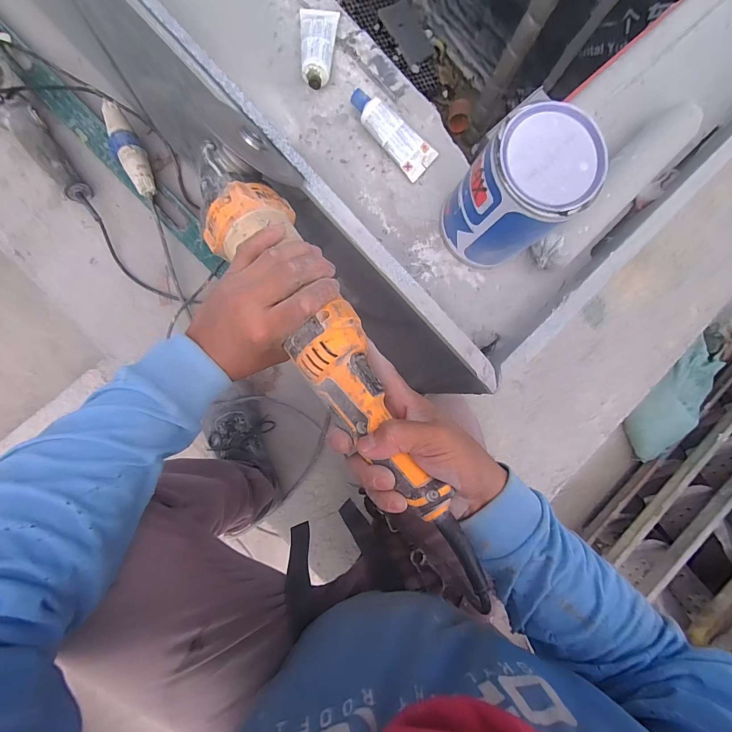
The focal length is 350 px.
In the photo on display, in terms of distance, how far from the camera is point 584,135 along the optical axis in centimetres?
29.3

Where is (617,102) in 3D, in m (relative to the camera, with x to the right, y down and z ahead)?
(0.323, -0.338, 0.449)

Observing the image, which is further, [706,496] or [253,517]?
[706,496]

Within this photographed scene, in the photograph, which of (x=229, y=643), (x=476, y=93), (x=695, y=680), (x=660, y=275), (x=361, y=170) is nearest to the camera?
(x=695, y=680)

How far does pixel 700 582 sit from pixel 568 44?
6.847ft

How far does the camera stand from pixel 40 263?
746 millimetres

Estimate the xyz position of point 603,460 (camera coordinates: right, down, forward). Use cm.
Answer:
(111.4, 44.2, 163.7)

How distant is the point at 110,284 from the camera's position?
2.474 feet

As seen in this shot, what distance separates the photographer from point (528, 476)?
2.717ft

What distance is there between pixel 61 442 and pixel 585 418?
3.191 ft

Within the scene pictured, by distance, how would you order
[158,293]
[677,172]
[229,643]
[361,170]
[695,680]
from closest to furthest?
[695,680]
[229,643]
[361,170]
[677,172]
[158,293]

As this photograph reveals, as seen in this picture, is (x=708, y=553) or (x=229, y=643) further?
(x=708, y=553)

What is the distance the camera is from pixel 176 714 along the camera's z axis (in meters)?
0.302

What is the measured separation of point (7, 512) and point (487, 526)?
30.6cm

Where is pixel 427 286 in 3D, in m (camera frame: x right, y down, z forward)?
(0.070, -0.091, 0.399)

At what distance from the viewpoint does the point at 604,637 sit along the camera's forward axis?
267mm

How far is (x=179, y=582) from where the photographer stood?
0.321 meters

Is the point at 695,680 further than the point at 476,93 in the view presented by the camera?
No

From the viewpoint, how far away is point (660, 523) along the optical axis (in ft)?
4.818

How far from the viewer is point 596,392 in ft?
2.845

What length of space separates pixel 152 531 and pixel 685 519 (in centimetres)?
186.7

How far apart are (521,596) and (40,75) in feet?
4.070

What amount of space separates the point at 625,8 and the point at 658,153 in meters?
1.278
